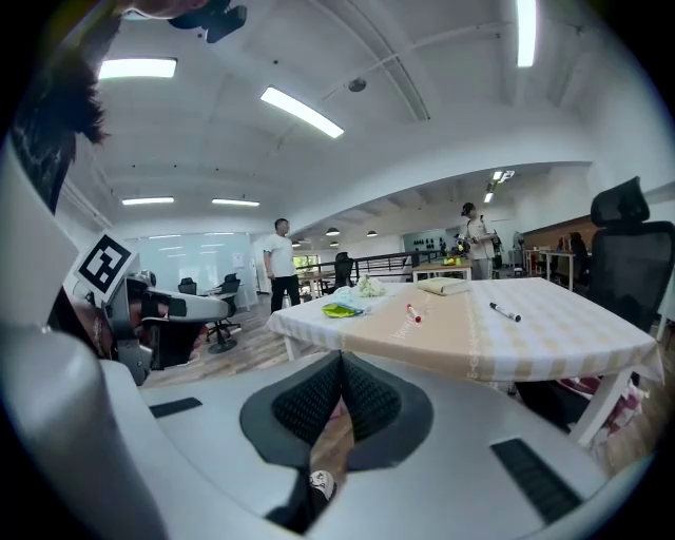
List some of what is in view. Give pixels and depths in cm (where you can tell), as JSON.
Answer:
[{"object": "red pen", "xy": [412, 312], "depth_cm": 49.7}, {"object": "tan pencil pouch", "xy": [443, 287], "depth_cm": 65.1}, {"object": "dark pen", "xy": [504, 312]}]

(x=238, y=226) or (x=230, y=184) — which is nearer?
(x=230, y=184)

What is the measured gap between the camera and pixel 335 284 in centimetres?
313.7

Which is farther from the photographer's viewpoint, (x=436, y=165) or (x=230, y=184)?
(x=230, y=184)

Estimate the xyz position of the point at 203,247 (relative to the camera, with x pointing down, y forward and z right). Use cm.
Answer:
(-84.8, 407.7, -432.2)

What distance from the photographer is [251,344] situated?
2.152m

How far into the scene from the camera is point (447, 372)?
0.263 m

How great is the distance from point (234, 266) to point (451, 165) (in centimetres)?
648.0

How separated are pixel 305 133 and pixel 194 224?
421.8 cm

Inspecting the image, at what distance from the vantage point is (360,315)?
56.7 centimetres

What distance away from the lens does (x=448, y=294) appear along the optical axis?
2.114 ft

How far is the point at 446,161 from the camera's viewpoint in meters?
2.195

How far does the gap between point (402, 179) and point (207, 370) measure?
4.419m

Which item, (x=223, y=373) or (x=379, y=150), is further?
(x=379, y=150)

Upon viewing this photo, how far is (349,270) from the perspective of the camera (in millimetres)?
3142

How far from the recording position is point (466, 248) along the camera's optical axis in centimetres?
230.4

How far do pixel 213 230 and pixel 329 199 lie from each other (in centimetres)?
389.3

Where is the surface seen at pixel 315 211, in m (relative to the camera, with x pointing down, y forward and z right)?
(-1.859, 4.503, -0.713)
